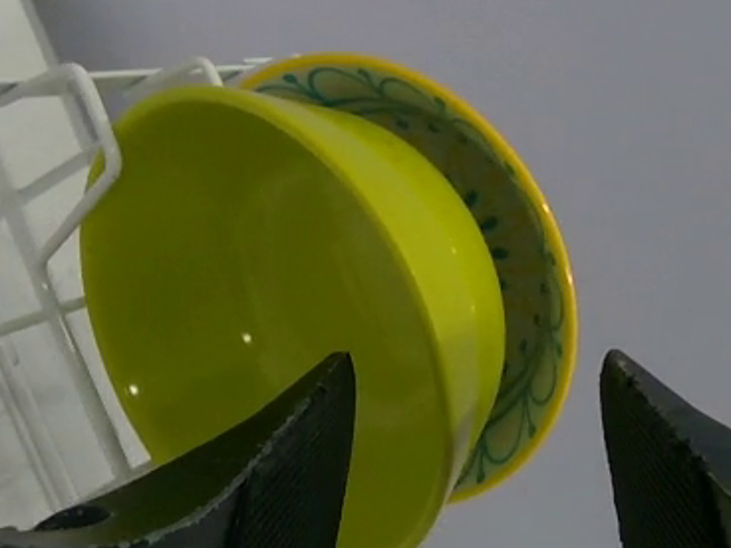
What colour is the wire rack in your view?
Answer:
The wire rack is white.
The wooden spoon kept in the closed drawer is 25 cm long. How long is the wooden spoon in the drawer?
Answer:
25 cm long
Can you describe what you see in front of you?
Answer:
Two bowls are standing on their sides in a wire rack, a plain yellow-green one in front of another with a painted leafy pattern and a yellow rim. The dark fingers of my gripper show at the bottom of the view, and the background is a plain greyish surface.
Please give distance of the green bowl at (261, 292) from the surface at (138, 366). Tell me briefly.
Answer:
Roughly 37 mm in a straight line.
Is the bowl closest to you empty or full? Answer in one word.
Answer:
Empty
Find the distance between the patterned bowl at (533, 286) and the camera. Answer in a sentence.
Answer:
It's about 184 mm away.
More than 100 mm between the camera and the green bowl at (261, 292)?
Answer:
Yes.
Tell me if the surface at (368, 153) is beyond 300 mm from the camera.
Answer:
No.
